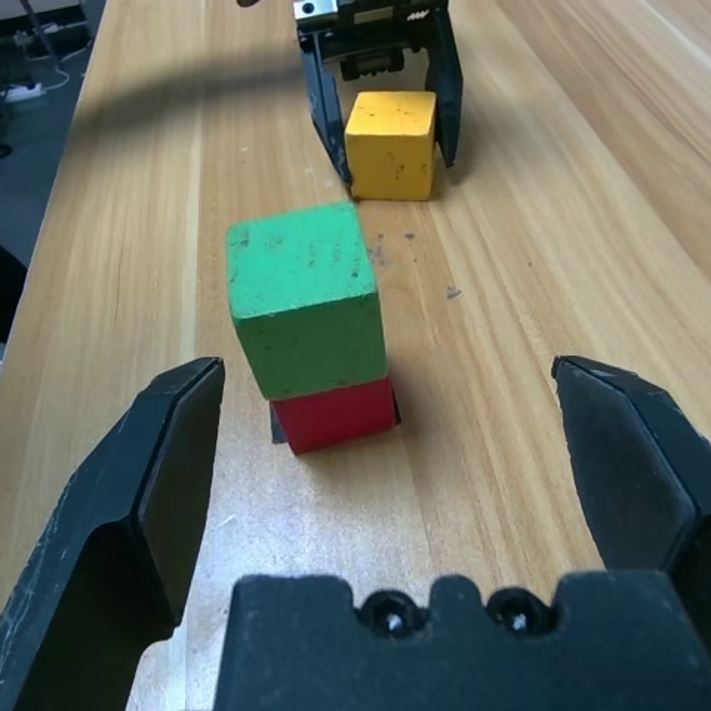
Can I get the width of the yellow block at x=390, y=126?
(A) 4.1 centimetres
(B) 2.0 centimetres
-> A
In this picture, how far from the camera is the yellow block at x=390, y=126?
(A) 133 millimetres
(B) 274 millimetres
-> B
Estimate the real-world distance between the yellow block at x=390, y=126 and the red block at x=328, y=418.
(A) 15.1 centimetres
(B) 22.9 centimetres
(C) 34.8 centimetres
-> A
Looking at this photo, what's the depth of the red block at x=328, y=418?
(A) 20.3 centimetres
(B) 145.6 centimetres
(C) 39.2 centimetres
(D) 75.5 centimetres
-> A
